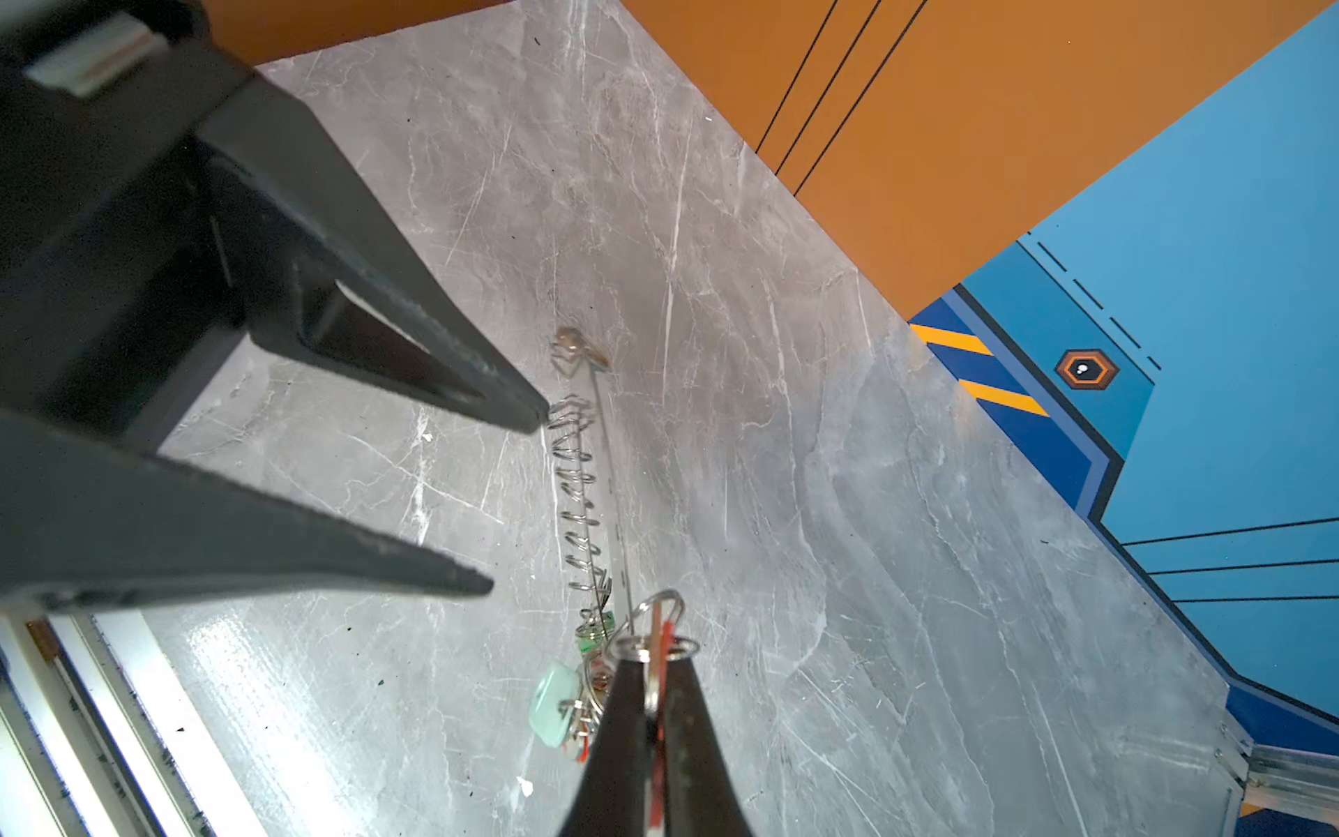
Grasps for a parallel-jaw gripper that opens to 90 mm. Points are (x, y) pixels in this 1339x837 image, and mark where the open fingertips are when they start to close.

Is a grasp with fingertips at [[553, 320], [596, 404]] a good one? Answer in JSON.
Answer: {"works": true}

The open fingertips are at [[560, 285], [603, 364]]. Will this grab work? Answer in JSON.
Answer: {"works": false, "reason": "finger_hits_object"}

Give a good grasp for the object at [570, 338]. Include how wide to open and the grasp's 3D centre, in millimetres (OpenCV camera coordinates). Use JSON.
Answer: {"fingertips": [[563, 322], [588, 398]], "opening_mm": 76, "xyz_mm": [-72, -38, 439]}

